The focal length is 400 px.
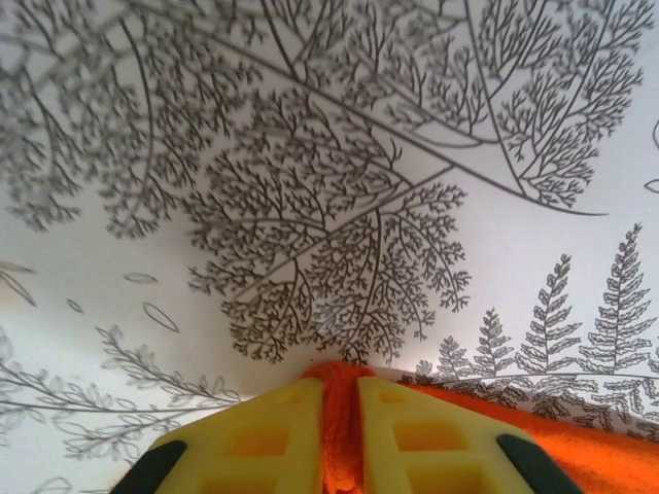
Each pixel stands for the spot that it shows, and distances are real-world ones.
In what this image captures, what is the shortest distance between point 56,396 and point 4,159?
0.05 m

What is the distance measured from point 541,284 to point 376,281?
0.04m

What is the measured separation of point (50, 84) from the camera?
6.5cm

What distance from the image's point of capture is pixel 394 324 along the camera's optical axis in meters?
0.09

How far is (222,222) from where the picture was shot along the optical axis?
7.8cm

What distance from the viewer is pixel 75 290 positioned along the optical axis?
78 millimetres

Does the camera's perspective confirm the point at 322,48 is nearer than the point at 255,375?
Yes

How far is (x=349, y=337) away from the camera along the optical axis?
0.09 meters

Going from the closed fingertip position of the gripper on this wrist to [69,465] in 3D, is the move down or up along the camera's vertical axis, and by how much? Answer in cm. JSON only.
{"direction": "down", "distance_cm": 1.8}

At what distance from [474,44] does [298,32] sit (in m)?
0.03

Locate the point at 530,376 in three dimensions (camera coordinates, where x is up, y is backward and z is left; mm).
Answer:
(-34, -106, -53)

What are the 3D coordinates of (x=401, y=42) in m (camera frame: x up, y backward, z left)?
(0.036, -0.070, -0.012)

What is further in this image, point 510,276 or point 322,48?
point 510,276

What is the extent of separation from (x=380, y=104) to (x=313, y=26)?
0.02 m

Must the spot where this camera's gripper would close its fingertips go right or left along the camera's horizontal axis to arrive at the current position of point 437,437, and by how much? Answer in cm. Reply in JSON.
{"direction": "right", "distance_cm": 1.7}

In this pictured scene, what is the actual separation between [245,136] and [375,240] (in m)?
0.03

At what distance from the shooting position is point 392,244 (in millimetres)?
85

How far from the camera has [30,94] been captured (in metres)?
0.07

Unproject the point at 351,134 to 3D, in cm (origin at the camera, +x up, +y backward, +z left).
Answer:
(2.1, -7.5, -0.3)

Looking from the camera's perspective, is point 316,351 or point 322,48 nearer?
point 322,48

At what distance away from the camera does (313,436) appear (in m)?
0.07

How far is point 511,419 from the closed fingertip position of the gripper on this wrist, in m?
0.05

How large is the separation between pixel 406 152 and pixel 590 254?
2.09 inches

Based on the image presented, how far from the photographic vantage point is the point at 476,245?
0.289 ft

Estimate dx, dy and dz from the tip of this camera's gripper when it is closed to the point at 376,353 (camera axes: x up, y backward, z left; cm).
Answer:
(0.9, -0.2, -0.9)
